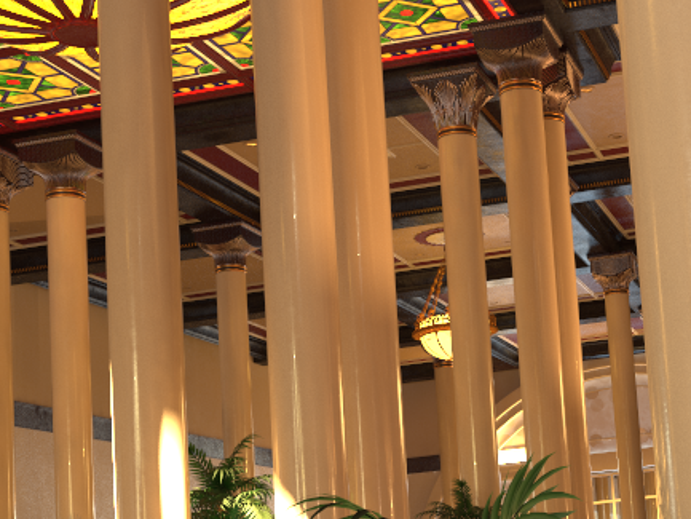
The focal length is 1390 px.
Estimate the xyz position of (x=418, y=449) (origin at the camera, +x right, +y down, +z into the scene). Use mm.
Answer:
(1594, 4008, 29498)

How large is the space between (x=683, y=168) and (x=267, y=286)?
14.2ft

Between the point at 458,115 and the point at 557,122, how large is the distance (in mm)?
910

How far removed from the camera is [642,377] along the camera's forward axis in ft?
91.5

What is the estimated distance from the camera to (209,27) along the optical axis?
1169 cm

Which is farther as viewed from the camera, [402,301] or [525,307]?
[402,301]

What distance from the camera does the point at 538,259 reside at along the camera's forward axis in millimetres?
11407

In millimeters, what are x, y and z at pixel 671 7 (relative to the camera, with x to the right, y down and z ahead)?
(642, -506, 2778)

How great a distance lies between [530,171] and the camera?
1159cm

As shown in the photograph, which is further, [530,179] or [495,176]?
[495,176]

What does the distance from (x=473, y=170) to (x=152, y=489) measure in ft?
21.4

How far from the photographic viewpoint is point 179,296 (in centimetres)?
724

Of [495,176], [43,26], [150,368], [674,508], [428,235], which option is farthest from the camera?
[428,235]

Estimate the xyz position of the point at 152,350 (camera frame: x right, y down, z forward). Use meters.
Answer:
(-0.90, 0.45, 7.04)

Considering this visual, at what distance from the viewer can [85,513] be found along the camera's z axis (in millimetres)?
13497

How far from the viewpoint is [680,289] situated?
2.66m

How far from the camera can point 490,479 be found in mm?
12040

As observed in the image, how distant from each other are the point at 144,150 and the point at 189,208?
9.47 m

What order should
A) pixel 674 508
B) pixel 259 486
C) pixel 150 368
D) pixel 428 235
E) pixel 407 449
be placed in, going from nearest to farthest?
pixel 674 508 → pixel 150 368 → pixel 259 486 → pixel 428 235 → pixel 407 449

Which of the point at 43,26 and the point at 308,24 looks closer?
the point at 308,24

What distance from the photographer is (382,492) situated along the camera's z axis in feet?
24.0

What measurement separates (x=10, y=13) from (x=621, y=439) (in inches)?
435

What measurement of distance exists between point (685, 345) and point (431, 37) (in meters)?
10.5
